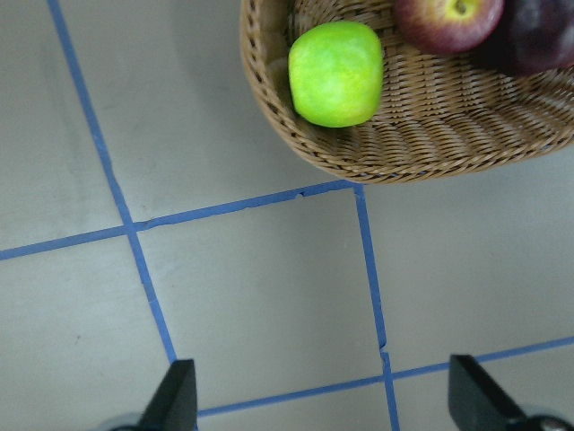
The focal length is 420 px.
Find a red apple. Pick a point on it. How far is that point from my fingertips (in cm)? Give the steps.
Where the fingertips would meet: pixel (319, 365), depth ≈ 16.0 cm
Red apple: pixel (443, 27), depth ≈ 31.0 cm
Forward = object depth − fingertip depth = 31.0 − 16.0 = 15.0 cm
Right of the fingertips ≈ 10.3 cm
Down from the fingertips ≈ -19.8 cm
Straight-line distance = √(forward² + right² + down²) = √(15.0² + 10.3² + (-19.8)²) = 26.9 cm
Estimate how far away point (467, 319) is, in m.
0.469
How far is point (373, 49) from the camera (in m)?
0.309
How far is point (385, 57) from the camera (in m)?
0.377
